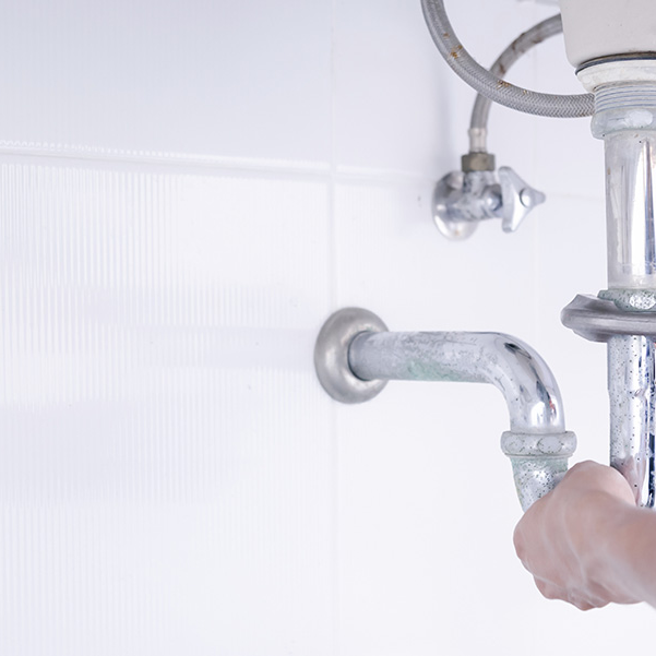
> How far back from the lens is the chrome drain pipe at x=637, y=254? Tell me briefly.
Around 837 mm.
